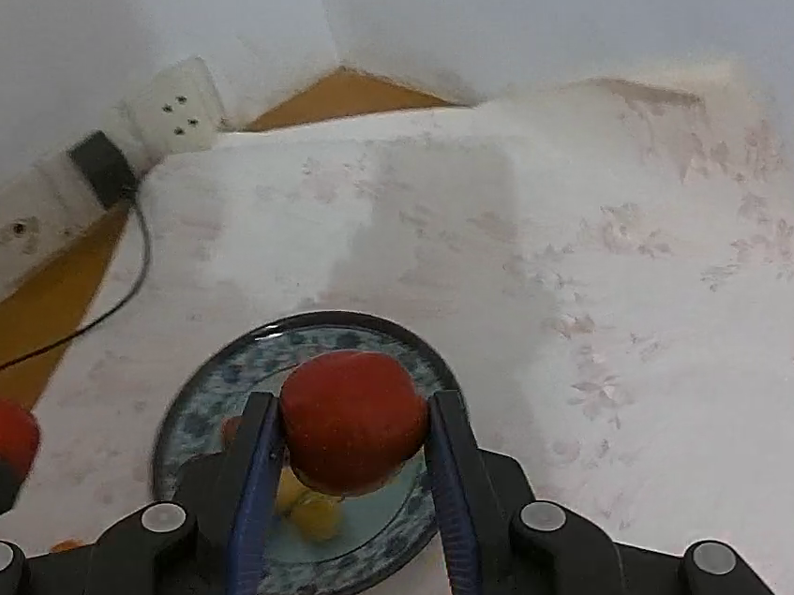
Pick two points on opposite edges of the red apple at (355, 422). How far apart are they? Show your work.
Actual span ≈ 3.0 cm
Opposite edges: (343, 350), (368, 490)
Span in pixels = √((368 - 343)² + (490 - 350)²) = 142 px
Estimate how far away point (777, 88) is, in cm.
25.9
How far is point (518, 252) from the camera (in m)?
0.371
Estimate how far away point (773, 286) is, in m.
0.293
